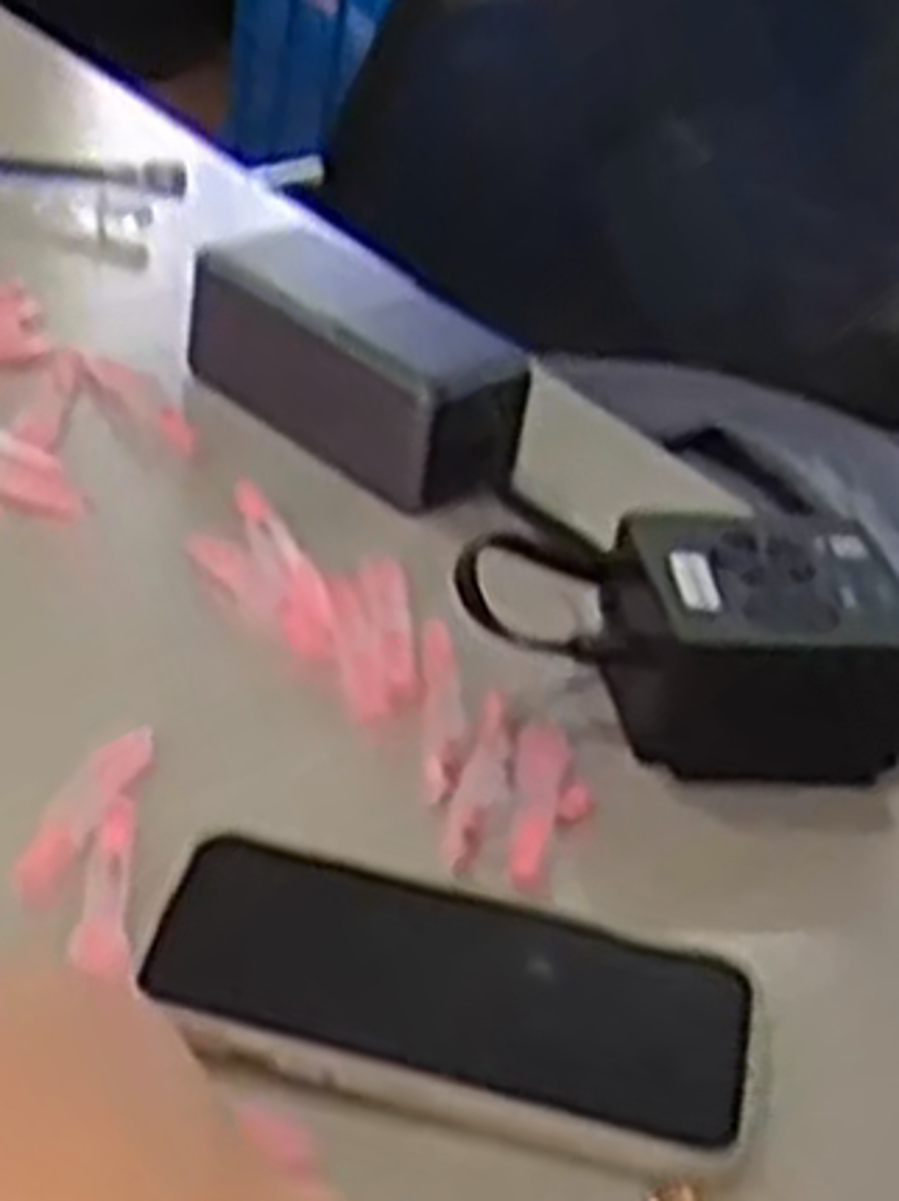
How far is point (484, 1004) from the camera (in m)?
0.505
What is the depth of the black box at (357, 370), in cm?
74.6
